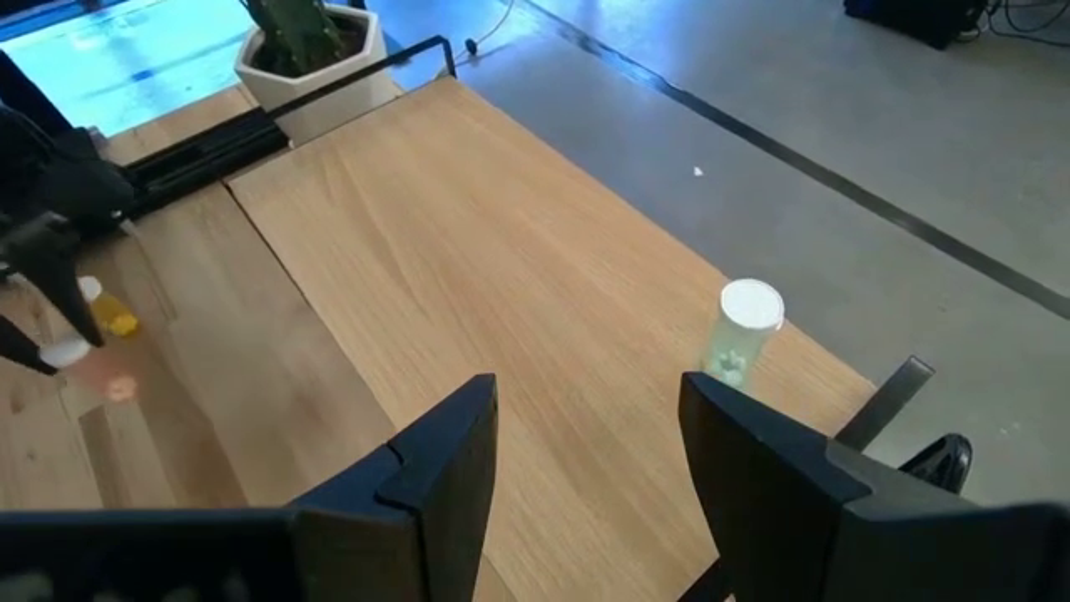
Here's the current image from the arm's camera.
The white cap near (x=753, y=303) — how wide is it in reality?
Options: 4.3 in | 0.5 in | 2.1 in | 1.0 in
1.0 in
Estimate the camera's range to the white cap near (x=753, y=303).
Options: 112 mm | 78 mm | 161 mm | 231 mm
231 mm
